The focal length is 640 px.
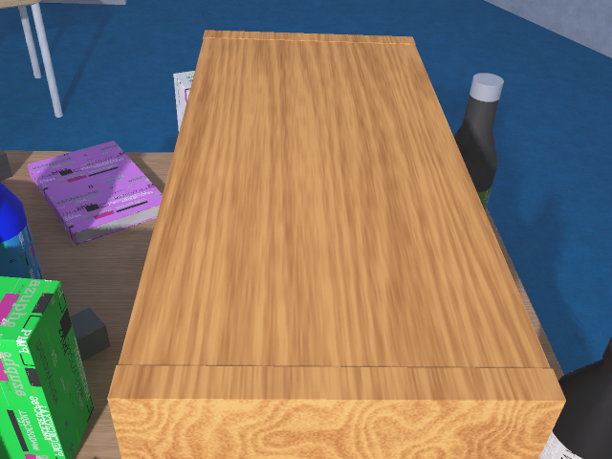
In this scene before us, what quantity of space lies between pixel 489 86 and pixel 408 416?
0.458 meters

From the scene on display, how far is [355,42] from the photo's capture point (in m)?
0.498

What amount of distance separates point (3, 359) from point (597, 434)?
0.407 m

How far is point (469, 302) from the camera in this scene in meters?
0.273

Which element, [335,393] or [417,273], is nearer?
[335,393]

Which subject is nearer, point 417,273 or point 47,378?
point 417,273

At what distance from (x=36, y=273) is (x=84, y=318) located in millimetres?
78

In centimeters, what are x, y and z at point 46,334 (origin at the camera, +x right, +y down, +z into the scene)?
(-19.0, 7.7, 46.6)

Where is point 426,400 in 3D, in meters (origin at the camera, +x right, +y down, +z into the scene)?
(0.044, 0.062, 0.231)

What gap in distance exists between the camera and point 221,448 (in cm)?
24.6

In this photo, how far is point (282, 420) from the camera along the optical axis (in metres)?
0.236

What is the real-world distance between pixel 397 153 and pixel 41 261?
1.701 ft

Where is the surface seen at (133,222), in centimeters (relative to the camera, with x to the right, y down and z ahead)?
(-21.5, -0.9, 79.4)

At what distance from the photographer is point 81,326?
2.016 ft

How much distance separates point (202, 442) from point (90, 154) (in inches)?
28.28

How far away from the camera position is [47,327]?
46.6cm

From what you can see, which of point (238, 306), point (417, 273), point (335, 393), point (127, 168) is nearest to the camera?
point (335, 393)

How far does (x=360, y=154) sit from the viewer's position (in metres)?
0.365

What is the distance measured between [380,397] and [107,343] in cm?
46.3

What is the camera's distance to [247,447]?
0.246 m

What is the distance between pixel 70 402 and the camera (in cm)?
52.2

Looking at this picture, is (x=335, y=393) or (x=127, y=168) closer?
(x=335, y=393)

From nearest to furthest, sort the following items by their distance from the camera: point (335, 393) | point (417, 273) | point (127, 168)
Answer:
1. point (335, 393)
2. point (417, 273)
3. point (127, 168)
